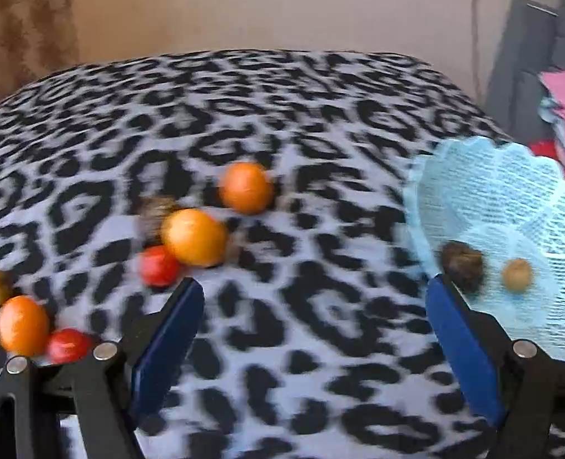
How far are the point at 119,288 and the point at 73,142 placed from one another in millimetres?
197

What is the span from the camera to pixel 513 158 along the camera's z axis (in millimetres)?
262

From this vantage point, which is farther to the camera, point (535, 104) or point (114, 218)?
point (535, 104)

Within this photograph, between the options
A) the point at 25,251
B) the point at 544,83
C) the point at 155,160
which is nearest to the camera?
the point at 25,251

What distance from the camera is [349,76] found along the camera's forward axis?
44.9cm

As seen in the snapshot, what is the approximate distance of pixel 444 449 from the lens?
0.15 meters

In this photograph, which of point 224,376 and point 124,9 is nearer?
point 224,376

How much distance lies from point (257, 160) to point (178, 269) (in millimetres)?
131

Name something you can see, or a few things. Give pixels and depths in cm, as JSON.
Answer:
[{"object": "table", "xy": [262, 378], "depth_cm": 18.8}]

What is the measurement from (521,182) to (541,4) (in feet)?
4.29

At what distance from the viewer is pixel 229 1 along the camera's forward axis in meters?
0.95

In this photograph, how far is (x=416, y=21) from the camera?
1.02 metres

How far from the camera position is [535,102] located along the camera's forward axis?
3.184 ft

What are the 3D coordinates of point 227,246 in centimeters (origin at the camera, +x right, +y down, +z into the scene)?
(-4.1, 1.3, 25.2)

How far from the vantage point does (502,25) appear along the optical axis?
1.00 meters

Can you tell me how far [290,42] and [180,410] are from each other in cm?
117.8

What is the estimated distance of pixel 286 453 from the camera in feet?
0.52

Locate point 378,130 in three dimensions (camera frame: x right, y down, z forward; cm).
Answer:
(10.4, -10.6, 34.9)
